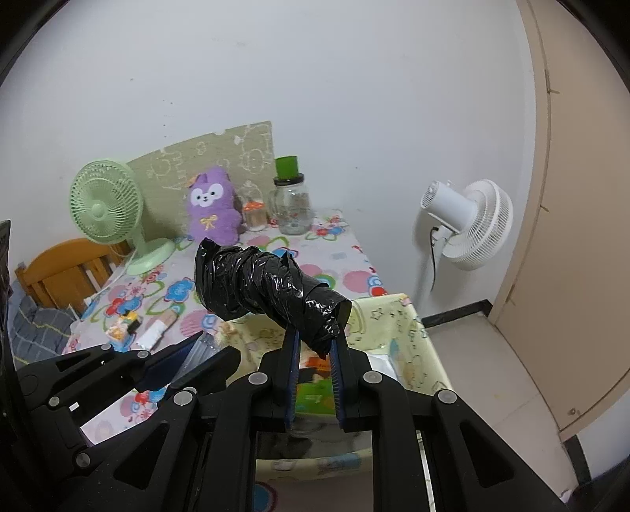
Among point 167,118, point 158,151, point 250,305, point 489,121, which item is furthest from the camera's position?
point 489,121

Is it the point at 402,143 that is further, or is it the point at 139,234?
the point at 402,143

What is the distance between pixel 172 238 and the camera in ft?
2.258

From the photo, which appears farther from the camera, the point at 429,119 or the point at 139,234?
the point at 429,119

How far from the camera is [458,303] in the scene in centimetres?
108.5

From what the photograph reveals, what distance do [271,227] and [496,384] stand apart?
1.196 metres

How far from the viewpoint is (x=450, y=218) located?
1.931 feet

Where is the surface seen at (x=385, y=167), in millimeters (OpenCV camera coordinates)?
(218, -310, 665)

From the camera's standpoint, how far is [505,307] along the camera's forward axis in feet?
3.219

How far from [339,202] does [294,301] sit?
0.649m

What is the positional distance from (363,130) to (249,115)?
31.8cm

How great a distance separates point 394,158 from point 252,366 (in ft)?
2.214

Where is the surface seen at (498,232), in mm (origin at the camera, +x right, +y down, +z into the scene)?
(473, -95, 483)

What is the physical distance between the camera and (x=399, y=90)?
0.528 m

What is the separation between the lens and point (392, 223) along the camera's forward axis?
2.553ft

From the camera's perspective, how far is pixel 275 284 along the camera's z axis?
11.4 centimetres

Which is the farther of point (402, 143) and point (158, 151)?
point (402, 143)

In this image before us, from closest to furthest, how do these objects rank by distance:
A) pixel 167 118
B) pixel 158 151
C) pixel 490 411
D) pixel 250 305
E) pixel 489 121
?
1. pixel 250 305
2. pixel 167 118
3. pixel 158 151
4. pixel 489 121
5. pixel 490 411

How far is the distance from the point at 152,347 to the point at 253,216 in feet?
1.342

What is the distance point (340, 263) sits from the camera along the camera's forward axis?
0.474 metres

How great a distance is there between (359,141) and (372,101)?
0.439 ft

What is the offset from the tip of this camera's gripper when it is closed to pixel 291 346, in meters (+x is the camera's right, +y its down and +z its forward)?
(-0.010, -0.004, -0.031)

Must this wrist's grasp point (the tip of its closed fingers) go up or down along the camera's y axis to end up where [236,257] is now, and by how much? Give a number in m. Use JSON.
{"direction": "up", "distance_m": 0.043}

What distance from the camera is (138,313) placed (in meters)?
0.403

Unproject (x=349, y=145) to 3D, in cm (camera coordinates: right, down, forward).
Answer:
(10.3, -35.1, 61.9)

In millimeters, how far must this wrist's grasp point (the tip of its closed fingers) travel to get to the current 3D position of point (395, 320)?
154

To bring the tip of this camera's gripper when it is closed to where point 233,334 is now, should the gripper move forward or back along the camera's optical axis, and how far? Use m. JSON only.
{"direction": "forward", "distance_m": 0.108}
